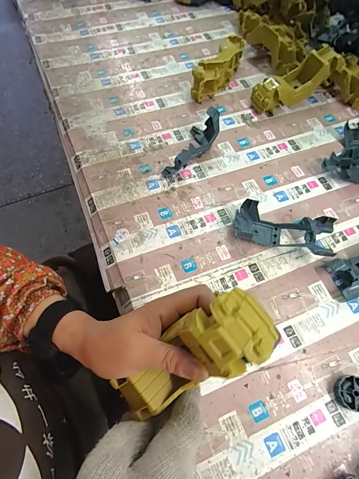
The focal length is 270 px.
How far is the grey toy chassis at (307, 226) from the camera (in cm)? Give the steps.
Edges: (233, 230), (336, 253)
Real size ≈ 15.3 cm
Size in pixels = √((336 - 233)² + (253 - 230)²) = 106 px
Distance from the camera = focal length · real size / size in pixels = 270 · 15.3 / 106 = 39.0 cm
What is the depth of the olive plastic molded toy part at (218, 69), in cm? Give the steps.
Edges: (190, 94), (244, 45)
Real size ≈ 14.3 cm
Size in pixels = √((244 - 190)² + (94 - 45)²) = 73 px
Distance from the camera = focal length · real size / size in pixels = 270 · 14.3 / 73 = 52.9 cm
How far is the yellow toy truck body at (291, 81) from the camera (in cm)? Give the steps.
Edges: (251, 107), (334, 54)
Real size ≈ 18.6 cm
Size in pixels = √((334 - 251)² + (107 - 54)²) = 98 px
Distance from the camera = focal length · real size / size in pixels = 270 · 18.6 / 98 = 51.2 cm
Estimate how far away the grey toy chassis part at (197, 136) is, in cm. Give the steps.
Edges: (215, 107), (166, 178)
Real size ≈ 14.5 cm
Size in pixels = √((215 - 166)² + (178 - 107)²) = 86 px
Distance from the camera = focal length · real size / size in pixels = 270 · 14.5 / 86 = 45.5 cm
